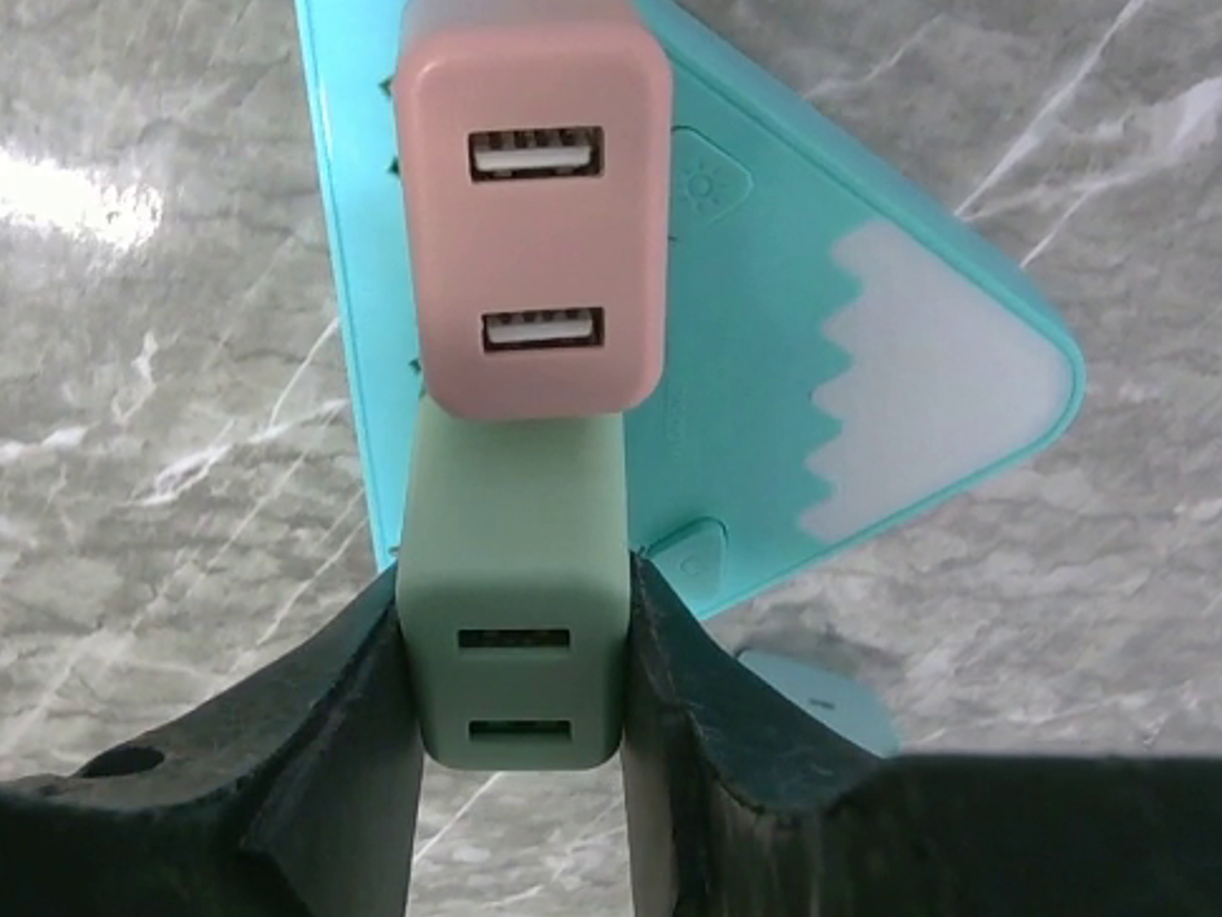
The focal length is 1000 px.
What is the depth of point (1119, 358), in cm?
21.6
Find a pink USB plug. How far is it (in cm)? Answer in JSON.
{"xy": [530, 81], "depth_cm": 9.3}
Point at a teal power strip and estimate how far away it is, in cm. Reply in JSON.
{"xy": [867, 358], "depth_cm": 15.4}
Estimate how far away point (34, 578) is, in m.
0.201
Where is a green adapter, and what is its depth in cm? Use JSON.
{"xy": [515, 545], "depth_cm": 11.0}
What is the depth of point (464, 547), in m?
0.110
